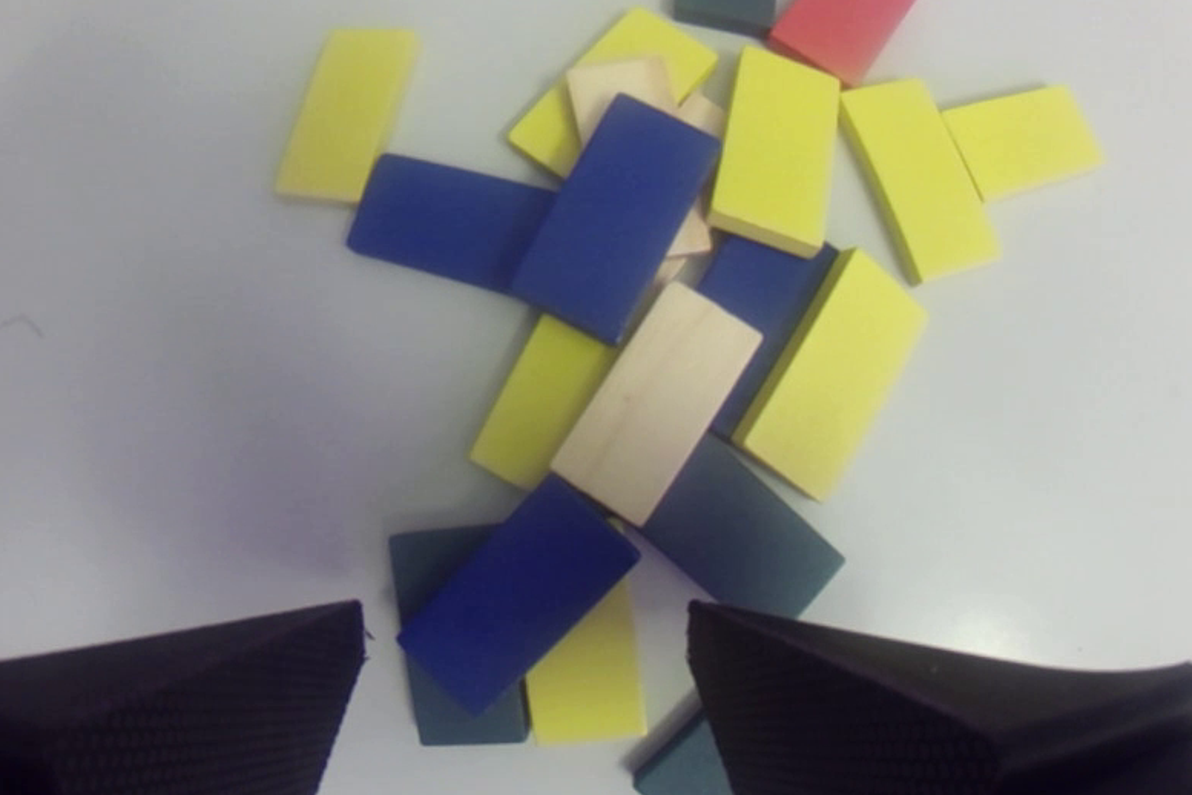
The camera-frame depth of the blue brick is 4.7 inches.
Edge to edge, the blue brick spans 0.8 inches.
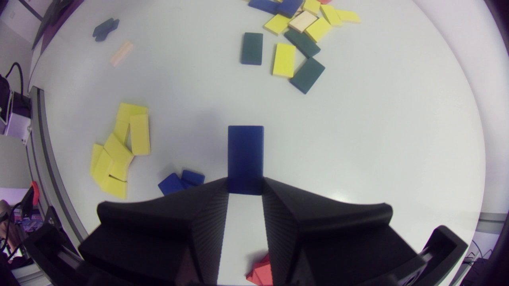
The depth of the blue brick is 4.8 inches.
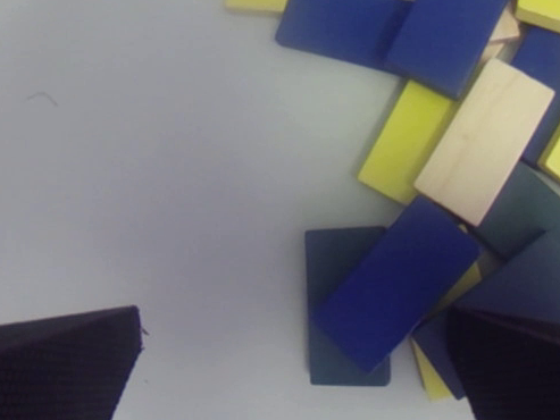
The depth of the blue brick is 4.9 inches.
